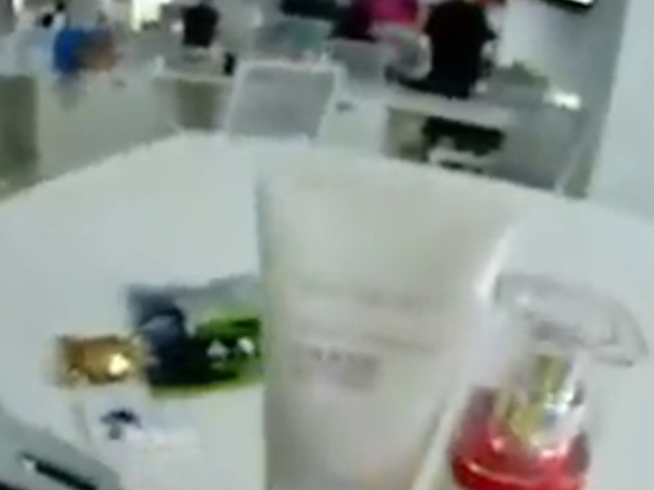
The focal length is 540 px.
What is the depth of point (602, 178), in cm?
250.7
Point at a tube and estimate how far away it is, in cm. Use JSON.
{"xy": [382, 253], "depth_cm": 12.4}
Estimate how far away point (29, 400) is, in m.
0.306
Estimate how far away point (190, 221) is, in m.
0.615
